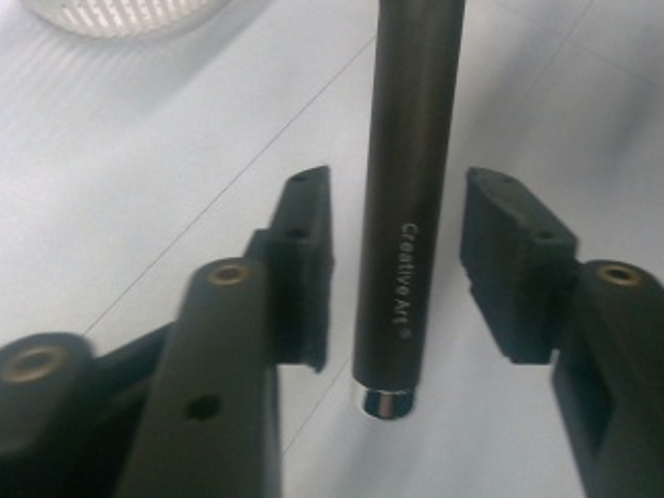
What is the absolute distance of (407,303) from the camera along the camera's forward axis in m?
0.109

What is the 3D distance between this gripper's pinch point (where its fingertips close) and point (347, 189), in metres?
0.114

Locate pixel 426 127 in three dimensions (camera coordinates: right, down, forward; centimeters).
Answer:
(2.0, -2.5, 9.2)

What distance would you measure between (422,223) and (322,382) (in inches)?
4.24

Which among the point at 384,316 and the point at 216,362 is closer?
the point at 216,362

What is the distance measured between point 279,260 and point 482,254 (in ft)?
0.155

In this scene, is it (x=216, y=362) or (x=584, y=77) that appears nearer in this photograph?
(x=216, y=362)

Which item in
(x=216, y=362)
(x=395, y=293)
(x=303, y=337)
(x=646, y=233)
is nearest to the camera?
(x=216, y=362)

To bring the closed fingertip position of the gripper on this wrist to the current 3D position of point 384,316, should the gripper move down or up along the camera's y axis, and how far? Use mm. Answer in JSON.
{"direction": "down", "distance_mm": 21}

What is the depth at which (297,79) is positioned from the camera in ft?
0.803

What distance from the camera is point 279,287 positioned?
86mm

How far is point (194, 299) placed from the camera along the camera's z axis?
78 mm

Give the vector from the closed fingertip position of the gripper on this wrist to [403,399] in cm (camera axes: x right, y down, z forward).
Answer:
(0.5, 4.3, 0.7)

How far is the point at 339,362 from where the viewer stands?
0.186 m

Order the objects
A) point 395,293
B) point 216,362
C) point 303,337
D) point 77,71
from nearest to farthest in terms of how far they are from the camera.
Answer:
point 216,362, point 303,337, point 395,293, point 77,71

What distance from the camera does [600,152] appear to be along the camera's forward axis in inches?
9.10

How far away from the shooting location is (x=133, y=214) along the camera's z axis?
8.32 inches

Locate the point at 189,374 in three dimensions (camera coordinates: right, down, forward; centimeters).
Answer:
(-1.9, 1.7, 6.2)

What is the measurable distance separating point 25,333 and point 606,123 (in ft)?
0.981

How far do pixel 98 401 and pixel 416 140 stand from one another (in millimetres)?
72

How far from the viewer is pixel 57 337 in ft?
0.227

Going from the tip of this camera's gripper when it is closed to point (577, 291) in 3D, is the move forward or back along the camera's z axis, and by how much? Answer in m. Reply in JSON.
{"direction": "back", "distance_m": 0.032}

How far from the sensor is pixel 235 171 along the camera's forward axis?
0.221 meters

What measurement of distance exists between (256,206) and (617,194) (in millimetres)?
183

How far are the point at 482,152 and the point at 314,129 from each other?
0.288 feet

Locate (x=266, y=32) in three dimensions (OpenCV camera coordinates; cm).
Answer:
(-3.6, -12.3, 25.8)

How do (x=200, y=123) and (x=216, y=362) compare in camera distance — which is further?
(x=200, y=123)
